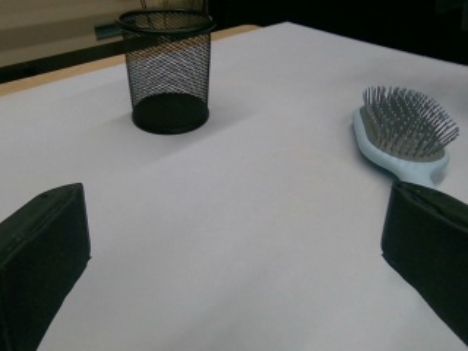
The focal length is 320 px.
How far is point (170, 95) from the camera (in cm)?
29.5
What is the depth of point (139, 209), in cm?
23.5
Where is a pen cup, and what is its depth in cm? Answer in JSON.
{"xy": [165, 34], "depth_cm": 25.8}
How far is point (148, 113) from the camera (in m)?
0.308
